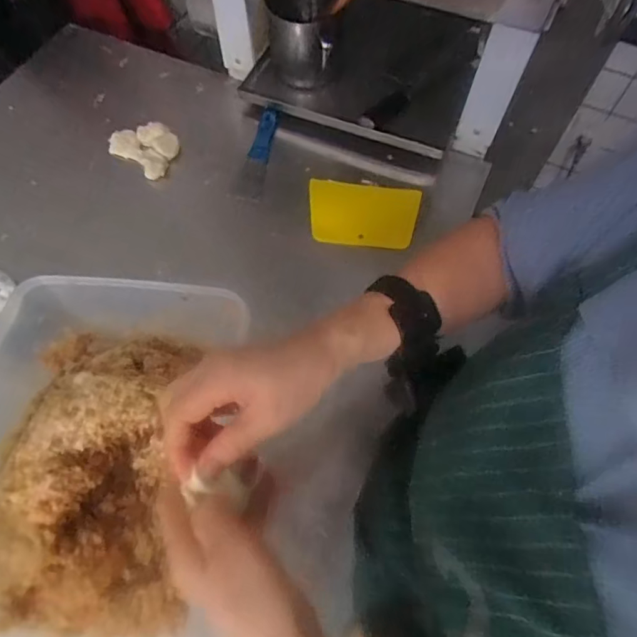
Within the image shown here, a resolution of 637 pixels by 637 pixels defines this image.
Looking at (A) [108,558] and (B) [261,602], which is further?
(A) [108,558]

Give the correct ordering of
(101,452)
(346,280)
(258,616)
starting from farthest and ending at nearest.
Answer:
(346,280) > (101,452) > (258,616)

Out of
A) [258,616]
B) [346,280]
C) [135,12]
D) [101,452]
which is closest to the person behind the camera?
[258,616]

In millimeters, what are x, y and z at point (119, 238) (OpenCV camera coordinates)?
(-282, -113, 670)

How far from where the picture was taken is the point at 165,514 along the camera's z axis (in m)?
0.287

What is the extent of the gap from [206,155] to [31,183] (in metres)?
0.265

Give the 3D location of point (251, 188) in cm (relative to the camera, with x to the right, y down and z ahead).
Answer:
(-10.1, -19.5, 70.9)

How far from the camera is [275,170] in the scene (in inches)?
28.59

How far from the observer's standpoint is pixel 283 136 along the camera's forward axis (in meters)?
0.750

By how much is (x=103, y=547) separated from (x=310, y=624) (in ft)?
0.831

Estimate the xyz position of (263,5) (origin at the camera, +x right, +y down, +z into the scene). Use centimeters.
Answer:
(-8.3, -47.1, 71.1)

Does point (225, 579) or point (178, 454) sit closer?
point (225, 579)

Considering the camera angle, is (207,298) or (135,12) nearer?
(207,298)

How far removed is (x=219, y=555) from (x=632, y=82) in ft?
4.533

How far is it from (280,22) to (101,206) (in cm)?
38.3

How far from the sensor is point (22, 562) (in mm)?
425

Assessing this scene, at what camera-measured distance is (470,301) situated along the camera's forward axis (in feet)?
1.184

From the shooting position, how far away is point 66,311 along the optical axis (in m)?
0.511

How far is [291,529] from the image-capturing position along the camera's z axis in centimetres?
51.2

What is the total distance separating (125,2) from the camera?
1067mm

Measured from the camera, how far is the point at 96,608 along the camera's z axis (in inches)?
16.05

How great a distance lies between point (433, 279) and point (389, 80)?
537mm

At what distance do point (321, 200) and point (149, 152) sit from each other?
0.276 meters
